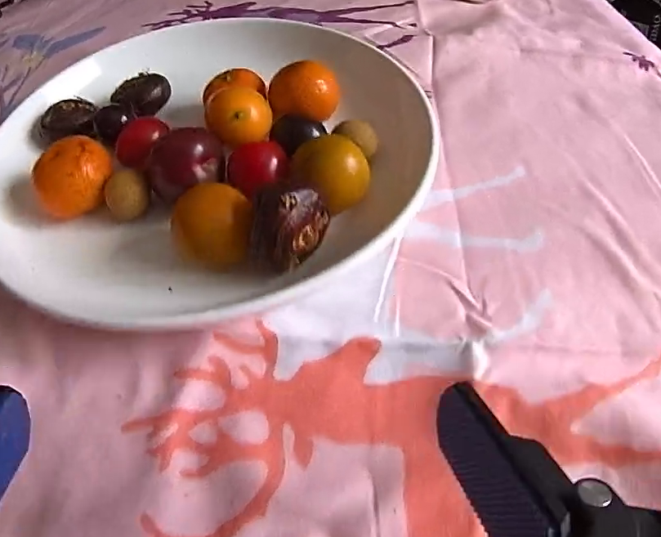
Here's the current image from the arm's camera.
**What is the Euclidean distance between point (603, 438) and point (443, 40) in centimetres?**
29.6 centimetres

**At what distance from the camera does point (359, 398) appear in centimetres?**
19.3 centimetres

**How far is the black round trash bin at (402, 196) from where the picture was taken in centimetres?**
Not in this picture

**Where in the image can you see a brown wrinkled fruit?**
(289, 219)

